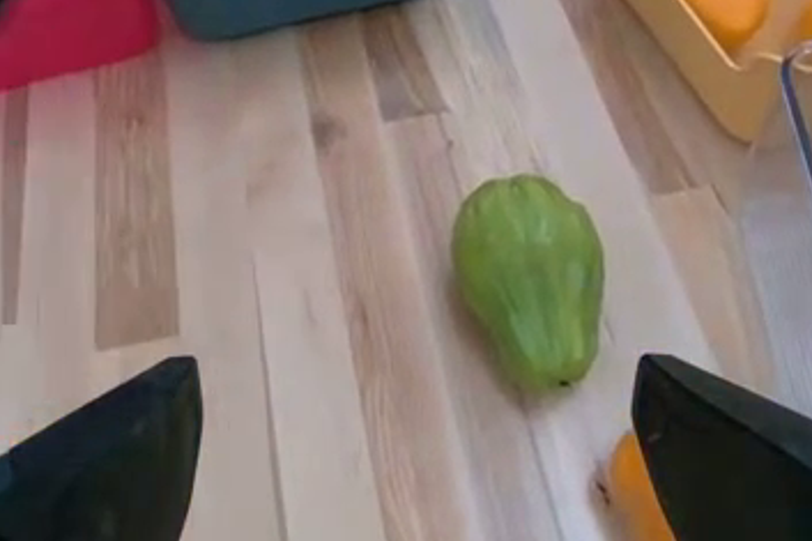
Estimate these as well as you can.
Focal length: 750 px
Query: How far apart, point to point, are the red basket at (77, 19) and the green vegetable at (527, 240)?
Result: ~12.0 inches
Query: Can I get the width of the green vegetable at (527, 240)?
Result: ~2.6 inches
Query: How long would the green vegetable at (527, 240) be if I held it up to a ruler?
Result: ~3.9 inches
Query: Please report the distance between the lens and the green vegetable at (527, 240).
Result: ~13.6 inches
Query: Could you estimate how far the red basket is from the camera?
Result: ~18.0 inches
